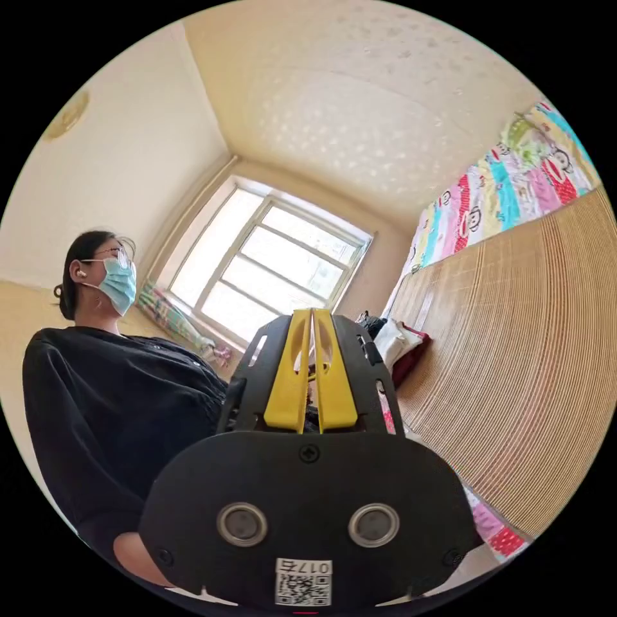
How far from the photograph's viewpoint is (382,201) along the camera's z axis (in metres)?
1.669

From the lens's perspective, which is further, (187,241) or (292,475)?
(187,241)

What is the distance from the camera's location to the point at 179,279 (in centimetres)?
211.6

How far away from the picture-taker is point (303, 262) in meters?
2.150

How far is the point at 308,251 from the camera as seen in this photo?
2163mm

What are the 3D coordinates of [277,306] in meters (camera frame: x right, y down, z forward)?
(-0.357, -0.080, 2.087)

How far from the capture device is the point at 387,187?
145.1 centimetres

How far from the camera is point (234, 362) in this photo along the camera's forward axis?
67.64 inches

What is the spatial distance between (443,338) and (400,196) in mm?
1585

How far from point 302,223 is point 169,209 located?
178.8 centimetres

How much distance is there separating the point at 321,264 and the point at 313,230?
49.3 centimetres

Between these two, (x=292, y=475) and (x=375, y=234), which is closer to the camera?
(x=292, y=475)

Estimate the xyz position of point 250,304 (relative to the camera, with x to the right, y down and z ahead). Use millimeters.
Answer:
(-686, -104, 2082)

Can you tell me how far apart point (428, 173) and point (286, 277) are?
183.8 centimetres

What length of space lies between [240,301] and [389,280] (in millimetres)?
1757

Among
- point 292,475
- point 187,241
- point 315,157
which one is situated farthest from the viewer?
point 187,241

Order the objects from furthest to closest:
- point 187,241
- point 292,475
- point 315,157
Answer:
point 187,241
point 315,157
point 292,475

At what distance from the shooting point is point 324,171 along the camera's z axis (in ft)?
5.488

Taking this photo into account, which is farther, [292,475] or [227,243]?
[227,243]

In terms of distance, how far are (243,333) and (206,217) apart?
1701 mm

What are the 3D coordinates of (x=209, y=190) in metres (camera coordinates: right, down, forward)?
(-1.334, -1.663, 1.884)

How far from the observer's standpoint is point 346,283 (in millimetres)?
2009

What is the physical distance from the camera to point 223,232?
2.166 m
